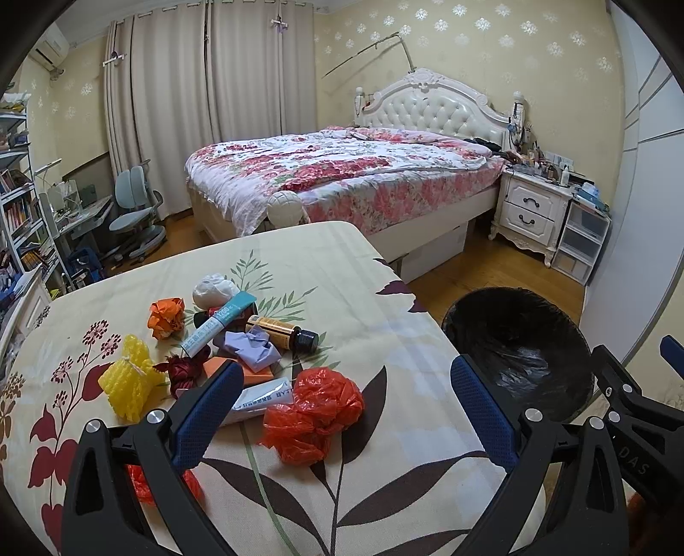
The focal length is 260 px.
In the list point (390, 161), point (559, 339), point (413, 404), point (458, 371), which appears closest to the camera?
point (458, 371)

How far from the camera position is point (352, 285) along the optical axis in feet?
1.05

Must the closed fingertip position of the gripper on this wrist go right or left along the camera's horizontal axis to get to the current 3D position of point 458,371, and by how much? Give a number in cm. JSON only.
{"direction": "right", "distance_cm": 5.0}

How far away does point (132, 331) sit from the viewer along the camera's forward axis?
255mm

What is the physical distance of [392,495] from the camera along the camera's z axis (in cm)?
13.3

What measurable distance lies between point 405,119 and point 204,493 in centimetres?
280.6

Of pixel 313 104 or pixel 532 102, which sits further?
pixel 313 104

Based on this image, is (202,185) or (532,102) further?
(532,102)

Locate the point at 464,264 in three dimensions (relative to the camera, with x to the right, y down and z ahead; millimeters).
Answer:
(741, -143, 1488)

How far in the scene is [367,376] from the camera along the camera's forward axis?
21.7cm

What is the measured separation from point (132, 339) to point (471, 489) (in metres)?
0.30

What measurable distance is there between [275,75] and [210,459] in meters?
3.38

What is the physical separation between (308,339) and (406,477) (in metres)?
0.14

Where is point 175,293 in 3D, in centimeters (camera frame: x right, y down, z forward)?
(-23.5, 0.9, 31.5)

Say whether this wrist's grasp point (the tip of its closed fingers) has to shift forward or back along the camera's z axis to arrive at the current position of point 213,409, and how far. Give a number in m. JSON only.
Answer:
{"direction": "back", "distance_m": 0.048}

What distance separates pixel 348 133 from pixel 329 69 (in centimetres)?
153.2

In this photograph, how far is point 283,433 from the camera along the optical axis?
0.465 ft

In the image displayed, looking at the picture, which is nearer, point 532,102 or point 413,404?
point 413,404

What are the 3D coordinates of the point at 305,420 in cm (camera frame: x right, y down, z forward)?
(-2.4, 8.3, 14.9)

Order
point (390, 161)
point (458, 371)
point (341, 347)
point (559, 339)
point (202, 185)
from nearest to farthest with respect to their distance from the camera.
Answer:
1. point (458, 371)
2. point (341, 347)
3. point (559, 339)
4. point (390, 161)
5. point (202, 185)

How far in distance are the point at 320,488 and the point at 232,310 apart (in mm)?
179

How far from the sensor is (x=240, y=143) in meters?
1.78

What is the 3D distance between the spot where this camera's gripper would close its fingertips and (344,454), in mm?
90

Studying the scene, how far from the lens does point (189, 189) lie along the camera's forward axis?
1.76 m

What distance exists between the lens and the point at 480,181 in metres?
1.30

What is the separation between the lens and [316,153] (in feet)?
3.60

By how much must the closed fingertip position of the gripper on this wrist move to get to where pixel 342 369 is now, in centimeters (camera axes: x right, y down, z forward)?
(-0.1, 3.7, 9.2)
